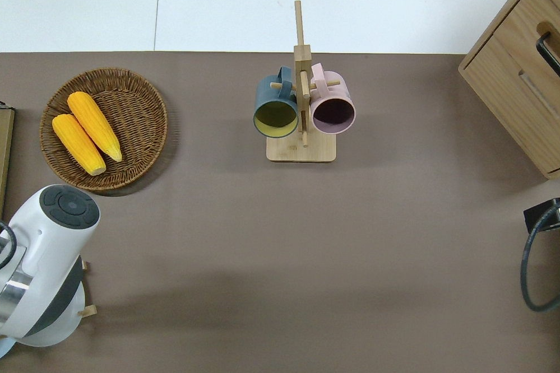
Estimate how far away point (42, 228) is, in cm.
43.1
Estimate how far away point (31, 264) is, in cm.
42.2
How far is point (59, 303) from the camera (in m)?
0.45
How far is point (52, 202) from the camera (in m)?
0.44
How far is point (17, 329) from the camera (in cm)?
41.9
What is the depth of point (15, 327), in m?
0.42
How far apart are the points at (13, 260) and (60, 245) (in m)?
0.04
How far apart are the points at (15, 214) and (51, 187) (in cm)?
4.6
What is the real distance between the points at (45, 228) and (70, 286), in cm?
7.8
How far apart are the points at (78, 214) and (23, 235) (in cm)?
5.7
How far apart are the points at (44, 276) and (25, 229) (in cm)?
5.7
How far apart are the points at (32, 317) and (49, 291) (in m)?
0.03
